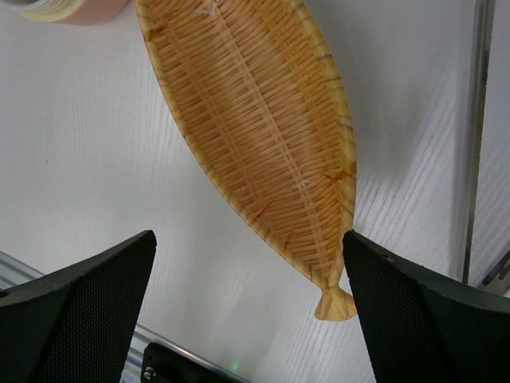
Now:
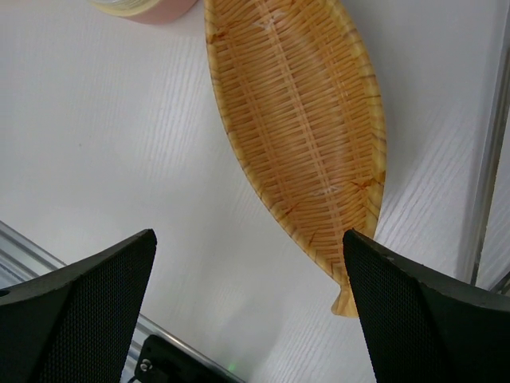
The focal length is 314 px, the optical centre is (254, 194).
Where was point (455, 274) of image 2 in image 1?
[448, 261]
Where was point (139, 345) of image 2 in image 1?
[140, 352]
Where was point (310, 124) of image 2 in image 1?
[273, 116]
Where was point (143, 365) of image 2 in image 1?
[146, 373]
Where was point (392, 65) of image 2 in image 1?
[354, 39]
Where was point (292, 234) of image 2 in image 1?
[265, 238]
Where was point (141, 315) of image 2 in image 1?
[138, 324]
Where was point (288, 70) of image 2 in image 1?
[241, 58]
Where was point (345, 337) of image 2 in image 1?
[341, 331]
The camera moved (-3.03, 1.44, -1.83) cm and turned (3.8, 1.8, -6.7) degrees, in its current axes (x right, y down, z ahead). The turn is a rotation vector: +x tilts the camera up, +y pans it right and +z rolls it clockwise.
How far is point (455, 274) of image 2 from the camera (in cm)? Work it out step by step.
Match in image 1: (448, 261)
Lens distortion: small
Corrected for the turn = (448, 261) rotated by (-3.8, -1.8, 6.7) degrees = (428, 303)
Disparity in y = 303 - 274 = 29 px
Pixels from centre = 303 - 194 = 109 px
Depth = (focal length * move down - pixels from centre * move ahead) / disparity = (314 * 1.44 - 109 * (-1.83)) / 29 = (452.16 - (-199.47)) / 29 = 651.63 / 29 = 22.5 cm
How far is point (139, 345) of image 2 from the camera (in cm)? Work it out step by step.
Match in image 1: (140, 352)
Lens distortion: small
Corrected for the turn = (140, 352) rotated by (-3.8, -1.8, 6.7) degrees = (105, 365)
Disparity in x = 105 - 139 = -34 px
Pixels from centre = 105 - 254 = -149 px
Depth = (focal length * move right - pixels from centre * move ahead) / disparity = (314 * (-3.03) - (-149) * (-1.83)) / (-34) = (-951.42 - 272.67) / (-34) = -1224.09 / (-34) = 36.0 cm
